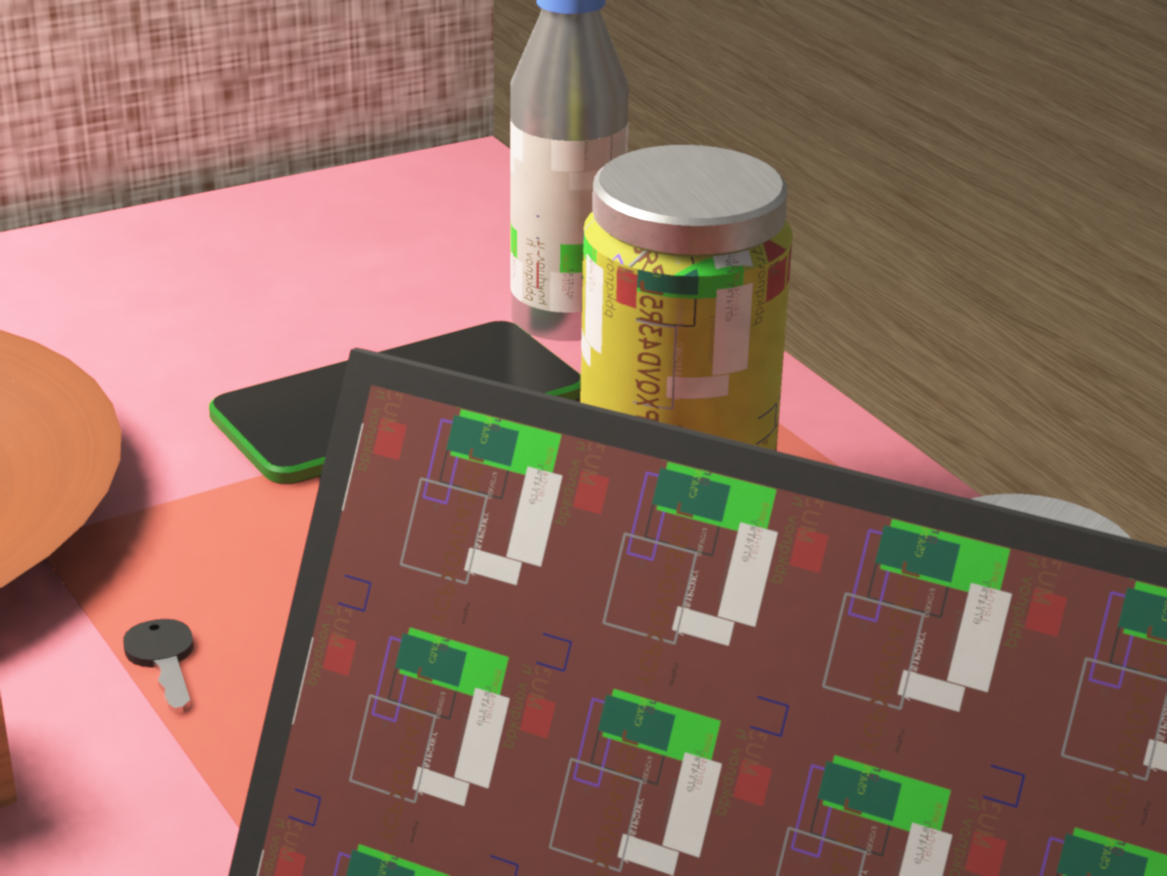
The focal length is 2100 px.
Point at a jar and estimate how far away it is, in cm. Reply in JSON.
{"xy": [688, 291], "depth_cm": 74.2}
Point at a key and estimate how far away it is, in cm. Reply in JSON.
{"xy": [162, 655], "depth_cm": 74.7}
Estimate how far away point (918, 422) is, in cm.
221.7
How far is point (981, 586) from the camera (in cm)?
50.9
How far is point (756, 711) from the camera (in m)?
0.528
